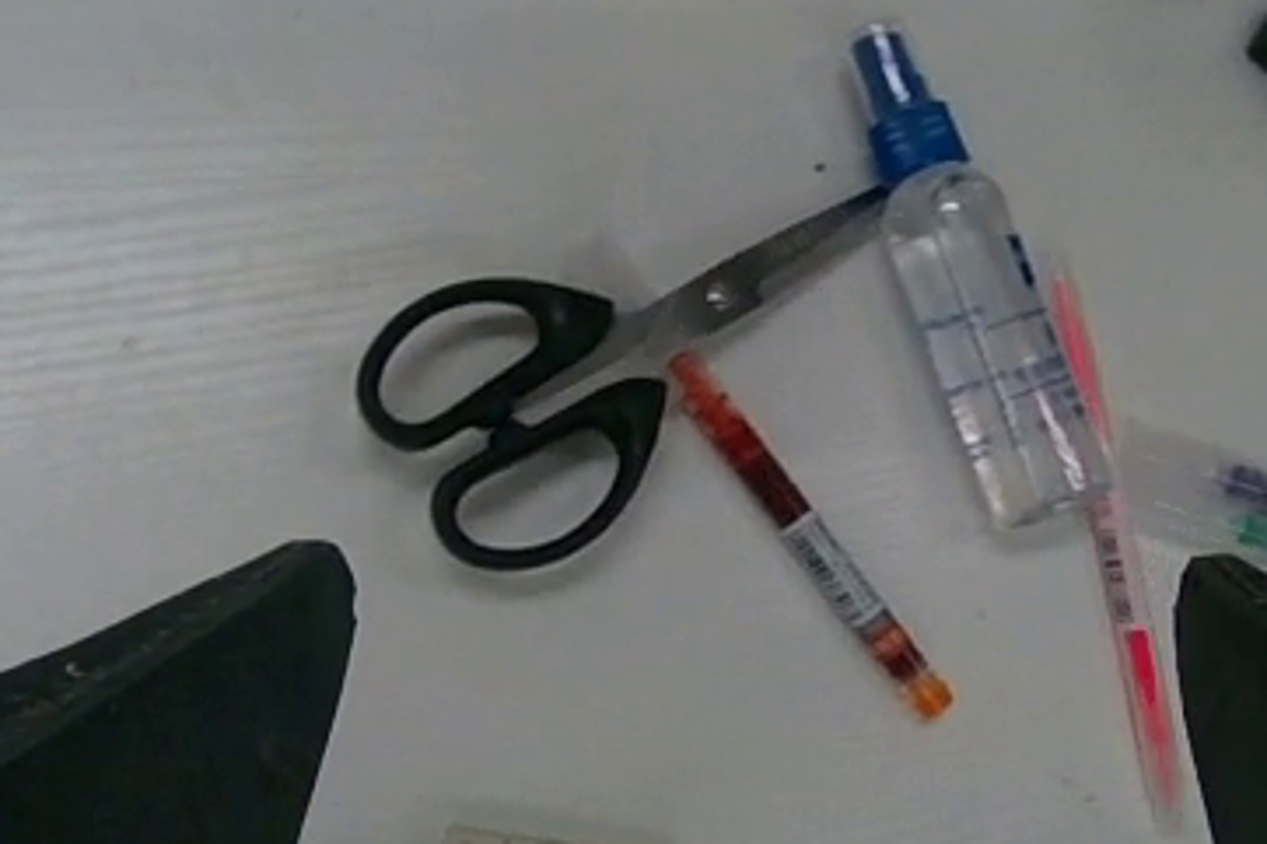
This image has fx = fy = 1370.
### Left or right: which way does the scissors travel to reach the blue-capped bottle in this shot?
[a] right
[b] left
a

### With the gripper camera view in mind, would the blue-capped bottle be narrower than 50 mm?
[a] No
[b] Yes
b

